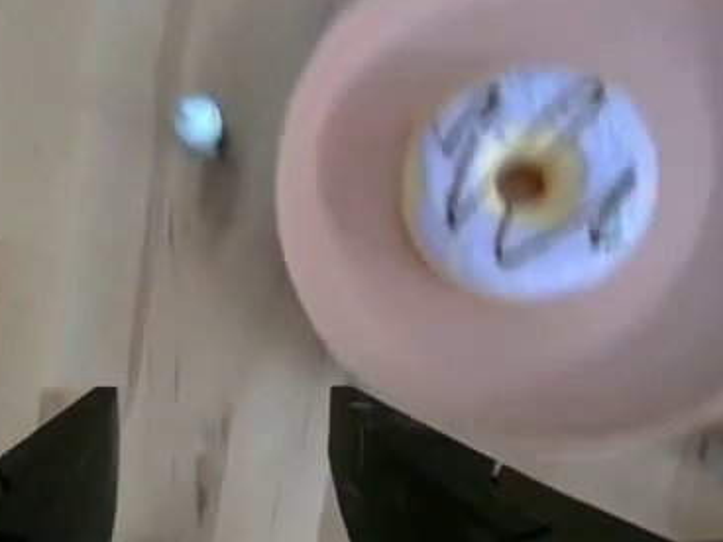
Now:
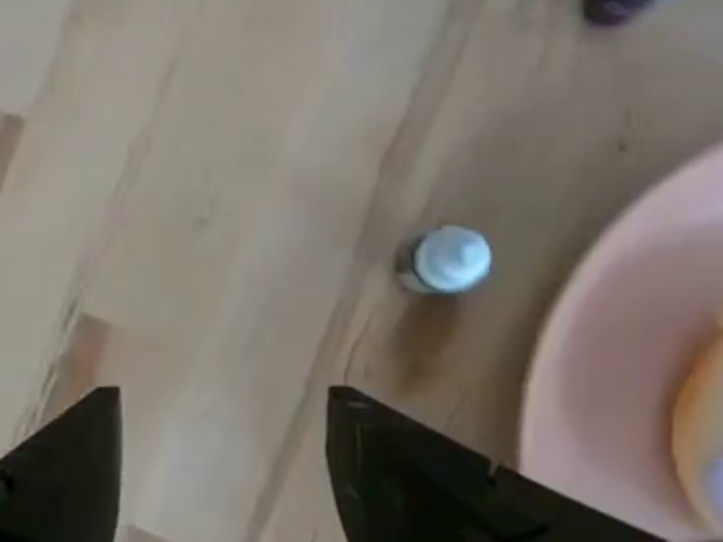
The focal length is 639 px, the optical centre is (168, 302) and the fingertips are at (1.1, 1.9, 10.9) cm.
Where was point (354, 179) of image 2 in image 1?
[140, 85]
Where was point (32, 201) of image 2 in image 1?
out of view
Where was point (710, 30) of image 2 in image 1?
out of view
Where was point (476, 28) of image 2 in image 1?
out of view
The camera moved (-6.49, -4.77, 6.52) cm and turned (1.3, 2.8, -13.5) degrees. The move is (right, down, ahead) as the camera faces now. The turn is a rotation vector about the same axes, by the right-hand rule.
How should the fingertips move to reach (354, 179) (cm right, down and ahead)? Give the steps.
Match in image 1: (140, 85)
Lens distortion: small
Corrected for the turn = (140, 85) rotated by (-1.3, -2.8, 13.5) degrees = (159, 96)
Shift in x = 159 − 354 = -195 px
Pixels from centre = 159 − 168 = -9 px
Depth = (focal length × move right − pixels from centre × move ahead) / shift = (639 × (-6.49) − (-9) × 6.52) / (-195) = (-4147.11 − (-58.68)) / (-195) = -4088.43 / (-195) = 21.0 cm
Right of the camera = (x − centre x) × depth / focal length = (354 − 168) × 21.0 / 639 = 6.1 cm
Down from the camera = (y − centre y) × depth / focal length = (179 − 302) × 21.0 / 639 = -4.0 cm
From the fingertips = (right, down, depth) − fingertips = (6.1, -4.0, 21.0) − (1.1, 1.9, 10.9) = (5.0, -5.9, 10.1) cm
Between the fingers? no
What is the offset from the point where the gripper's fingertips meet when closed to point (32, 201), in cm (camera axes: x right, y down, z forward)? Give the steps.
Match in image 1: out of view, so can't triangulate
Depth by eye ≈ 22.1 cm
Right of the camera = (x − centre x) × depth / focal length = (32 − 168) × 22.1 / 639 = -4.7 cm
Down from the camera = (y − centre y) × depth / focal length = (201 − 302) × 22.1 / 639 = -3.5 cm
From the fingertips = (right, down, depth) − fingertips = (-4.7, -3.5, 22.1) − (1.1, 1.9, 10.9) = (-5.8, -5.4, 11.2) cm
Between the fingers? no
